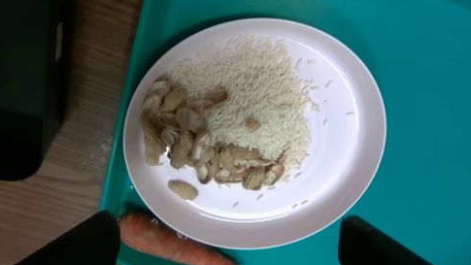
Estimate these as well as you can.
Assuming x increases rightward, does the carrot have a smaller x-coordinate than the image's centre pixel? yes
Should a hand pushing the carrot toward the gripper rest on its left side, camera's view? yes
